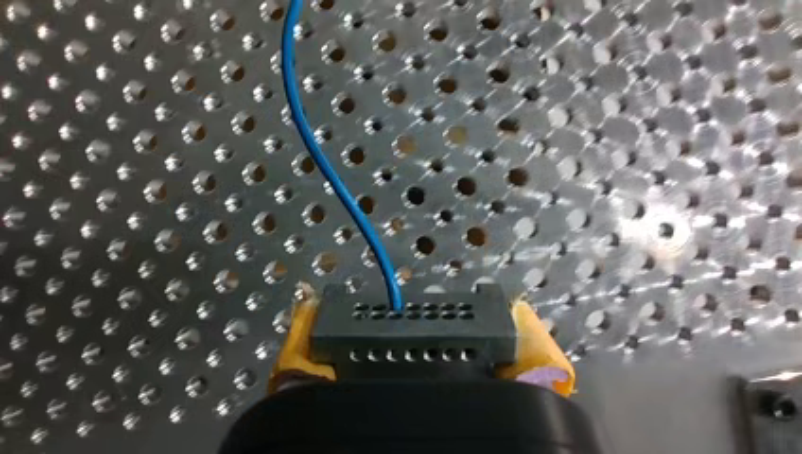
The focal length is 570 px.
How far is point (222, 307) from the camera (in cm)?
22.7
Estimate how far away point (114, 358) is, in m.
0.231
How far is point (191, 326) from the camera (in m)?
0.228
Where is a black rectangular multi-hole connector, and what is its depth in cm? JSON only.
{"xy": [447, 339], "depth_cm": 10.9}
